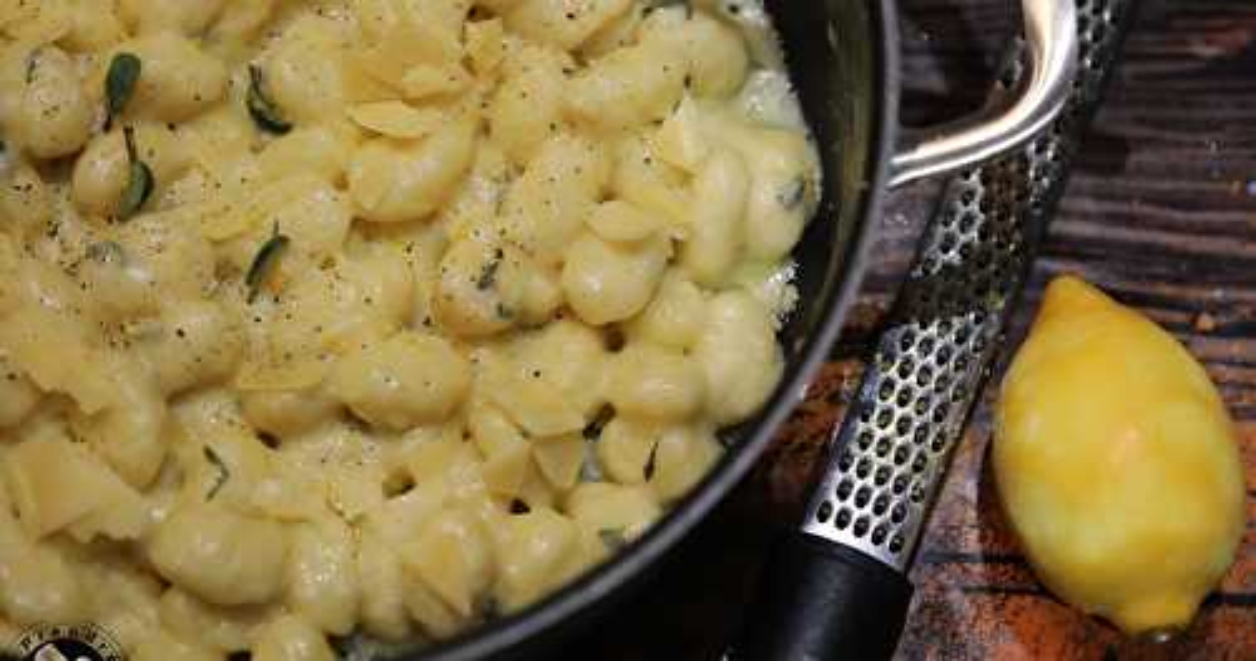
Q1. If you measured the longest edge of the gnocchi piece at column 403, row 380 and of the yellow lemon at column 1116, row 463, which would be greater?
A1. the yellow lemon

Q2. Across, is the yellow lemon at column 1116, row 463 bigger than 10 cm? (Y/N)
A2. N

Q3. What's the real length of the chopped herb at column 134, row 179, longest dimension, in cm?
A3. Somewhere around 2.0 cm.

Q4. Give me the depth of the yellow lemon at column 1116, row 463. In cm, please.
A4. About 60.7 cm.

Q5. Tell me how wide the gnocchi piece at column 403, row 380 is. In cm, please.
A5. 2.2 cm wide.

